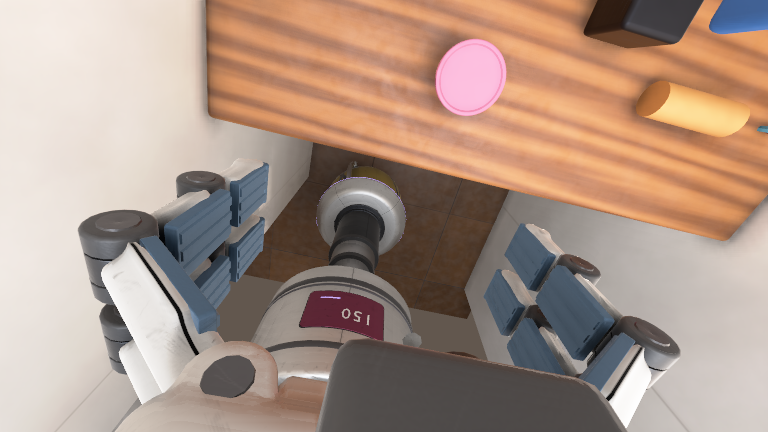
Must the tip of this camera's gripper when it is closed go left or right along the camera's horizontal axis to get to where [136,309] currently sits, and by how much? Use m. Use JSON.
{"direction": "left", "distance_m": 0.052}

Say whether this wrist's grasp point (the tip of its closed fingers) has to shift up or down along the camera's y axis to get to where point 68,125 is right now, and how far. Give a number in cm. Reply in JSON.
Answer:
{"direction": "up", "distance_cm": 9.5}

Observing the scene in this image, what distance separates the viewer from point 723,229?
1.868ft

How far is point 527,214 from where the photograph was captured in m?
1.30

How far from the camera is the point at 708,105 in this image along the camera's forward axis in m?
0.43

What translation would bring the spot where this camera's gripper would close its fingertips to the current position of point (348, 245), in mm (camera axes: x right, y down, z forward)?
(-110, 80, 762)

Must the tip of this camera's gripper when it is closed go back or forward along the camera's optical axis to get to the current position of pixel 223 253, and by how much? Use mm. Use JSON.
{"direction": "back", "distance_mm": 31}

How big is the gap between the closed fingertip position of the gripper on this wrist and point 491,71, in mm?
351

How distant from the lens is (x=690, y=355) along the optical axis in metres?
0.60

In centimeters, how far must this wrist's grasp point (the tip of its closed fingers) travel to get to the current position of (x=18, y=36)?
32.8

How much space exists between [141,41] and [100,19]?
5.3 centimetres

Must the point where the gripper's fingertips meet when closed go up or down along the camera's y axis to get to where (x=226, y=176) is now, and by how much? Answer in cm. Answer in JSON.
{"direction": "up", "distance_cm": 2.5}

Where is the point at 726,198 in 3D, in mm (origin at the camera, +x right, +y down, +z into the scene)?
(623, -32, 542)

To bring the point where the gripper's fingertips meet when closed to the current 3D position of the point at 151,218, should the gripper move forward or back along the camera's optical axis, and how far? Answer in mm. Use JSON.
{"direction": "back", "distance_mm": 72}

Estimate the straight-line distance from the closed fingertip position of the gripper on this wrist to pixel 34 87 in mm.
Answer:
328

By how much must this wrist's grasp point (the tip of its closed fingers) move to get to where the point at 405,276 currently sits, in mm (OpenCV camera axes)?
(125, 346, 1605)

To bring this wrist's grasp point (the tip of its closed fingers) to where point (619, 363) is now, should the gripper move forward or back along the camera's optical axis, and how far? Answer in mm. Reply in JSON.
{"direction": "back", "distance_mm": 76}

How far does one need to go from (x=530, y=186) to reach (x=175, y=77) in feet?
1.91

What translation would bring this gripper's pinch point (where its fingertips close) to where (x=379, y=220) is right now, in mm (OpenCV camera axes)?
(-19, 7, 990)

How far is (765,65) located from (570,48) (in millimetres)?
297
